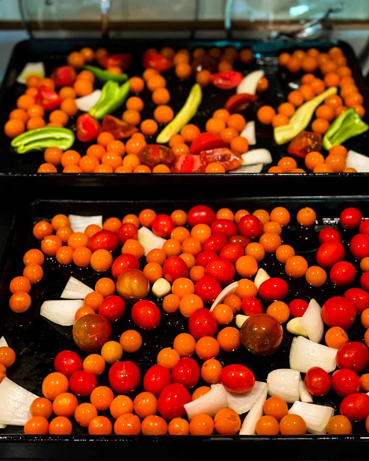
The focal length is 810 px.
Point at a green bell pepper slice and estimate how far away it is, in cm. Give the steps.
Position in the image: (300, 118)
Edges: (275, 142), (335, 86)
Span in the image = √((335 - 275)² + (142 - 86)²) = 82 px
True span ≈ 9.1 cm
Distance = focal length · true span / span in the image = 810 · 9.1 / 82 = 89.9 cm
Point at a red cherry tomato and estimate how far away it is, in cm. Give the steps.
Position in the image: (173, 401)
Edges: (164, 417), (181, 384)
Span in the image = √((181 - 164)² + (417 - 384)²) = 37 px
True span ≈ 3.2 cm
Distance = focal length · true span / span in the image = 810 · 3.2 / 37 = 70.1 cm
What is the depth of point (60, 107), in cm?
92.8
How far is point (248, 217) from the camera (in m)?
0.810
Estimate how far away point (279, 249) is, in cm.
79.5
